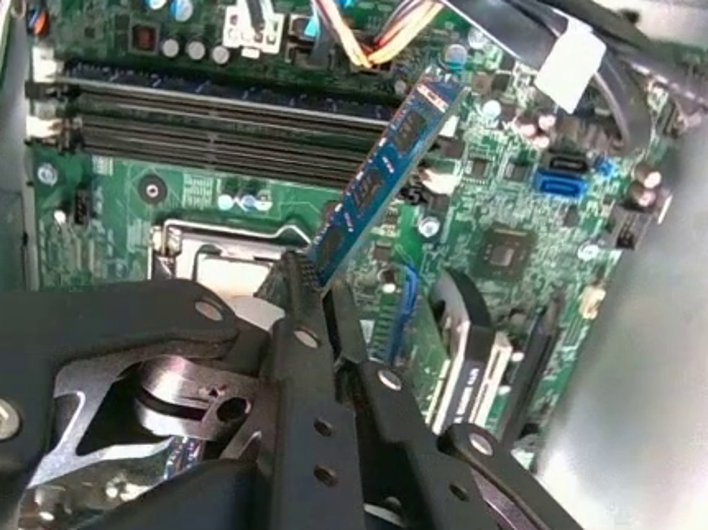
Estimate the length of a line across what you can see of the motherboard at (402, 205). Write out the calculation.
Real size ≈ 24.1 cm
Endpoints: (31, 73), (608, 279)
Apparent size = √((608 − 31)² + (279 − 73)²) = 613 px
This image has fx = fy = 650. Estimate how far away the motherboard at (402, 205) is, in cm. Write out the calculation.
Depth = focal length × real size / apparent size = 650 × 24.1 / 613 = 25.6 cm
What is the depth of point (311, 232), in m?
0.270
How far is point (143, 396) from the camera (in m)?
0.114
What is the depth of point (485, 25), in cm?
16.5
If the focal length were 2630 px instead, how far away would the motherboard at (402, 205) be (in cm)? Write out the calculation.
Depth = focal length × real size / apparent size = 2630 × 24.1 / 613 = 103.4 cm
